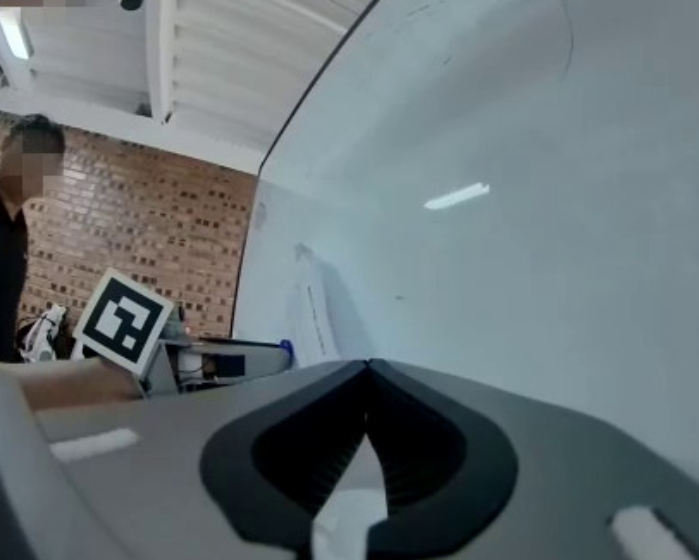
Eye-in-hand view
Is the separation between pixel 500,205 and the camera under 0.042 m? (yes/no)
No.

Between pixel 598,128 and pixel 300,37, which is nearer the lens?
Pixel 598,128.

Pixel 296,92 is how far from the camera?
1.429 m.

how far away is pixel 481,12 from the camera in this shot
0.099 m.

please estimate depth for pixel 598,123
0.060 m.

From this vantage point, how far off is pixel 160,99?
1.286 m.

